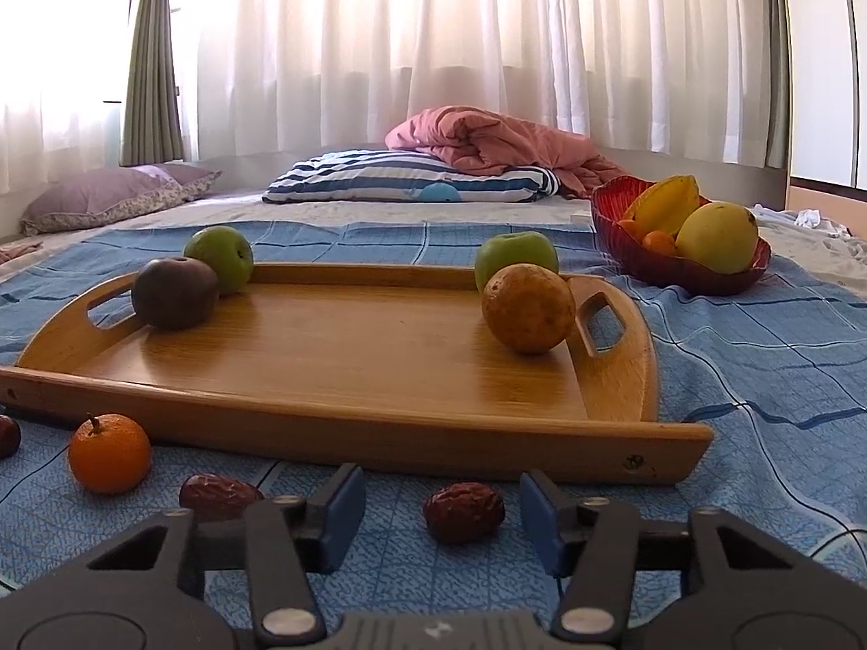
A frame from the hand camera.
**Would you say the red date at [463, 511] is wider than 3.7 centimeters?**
No

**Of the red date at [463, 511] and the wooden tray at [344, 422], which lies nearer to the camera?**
The red date.

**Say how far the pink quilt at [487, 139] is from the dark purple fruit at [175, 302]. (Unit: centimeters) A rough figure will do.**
96 centimeters

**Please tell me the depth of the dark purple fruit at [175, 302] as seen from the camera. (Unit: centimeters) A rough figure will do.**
31 centimeters, roughly.

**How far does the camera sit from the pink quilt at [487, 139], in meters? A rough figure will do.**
It's about 1.10 meters away.

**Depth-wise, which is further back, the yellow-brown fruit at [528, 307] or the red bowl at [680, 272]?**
The red bowl, I'd say.

